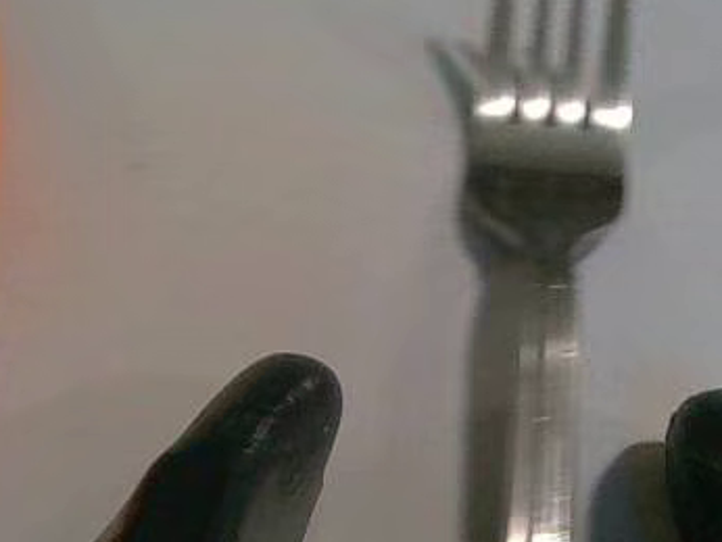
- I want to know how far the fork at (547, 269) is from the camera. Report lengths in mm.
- It's about 119 mm away.
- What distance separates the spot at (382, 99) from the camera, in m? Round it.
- 0.14 m, roughly.
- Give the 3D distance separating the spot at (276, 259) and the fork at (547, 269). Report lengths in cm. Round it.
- Looks like 4 cm.
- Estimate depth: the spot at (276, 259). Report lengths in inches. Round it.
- It's 5 in away.
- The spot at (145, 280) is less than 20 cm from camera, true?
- yes
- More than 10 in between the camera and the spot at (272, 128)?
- no
